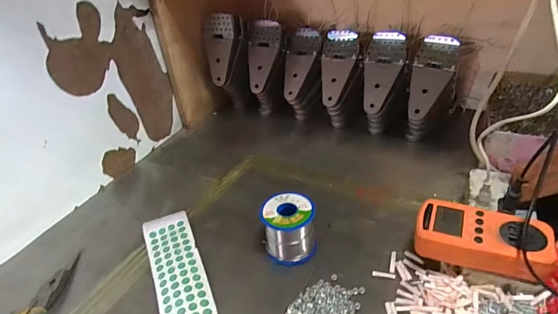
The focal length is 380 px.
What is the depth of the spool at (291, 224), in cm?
47.8
